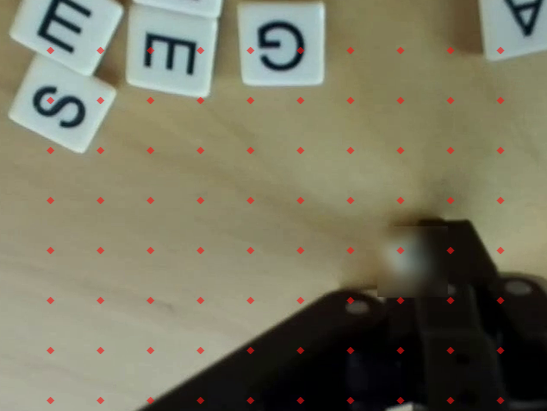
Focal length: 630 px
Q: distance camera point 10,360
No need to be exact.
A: 20 cm.
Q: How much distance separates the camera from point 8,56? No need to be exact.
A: 15 cm.
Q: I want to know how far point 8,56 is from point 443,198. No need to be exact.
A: 11 cm.
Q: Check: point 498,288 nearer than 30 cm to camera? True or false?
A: True.
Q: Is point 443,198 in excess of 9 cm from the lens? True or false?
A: True.
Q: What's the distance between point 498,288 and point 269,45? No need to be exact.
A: 7 cm.
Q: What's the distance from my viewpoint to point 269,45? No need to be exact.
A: 14 cm.
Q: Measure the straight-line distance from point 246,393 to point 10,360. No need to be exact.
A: 13 cm.
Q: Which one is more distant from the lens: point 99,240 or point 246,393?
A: Point 99,240.
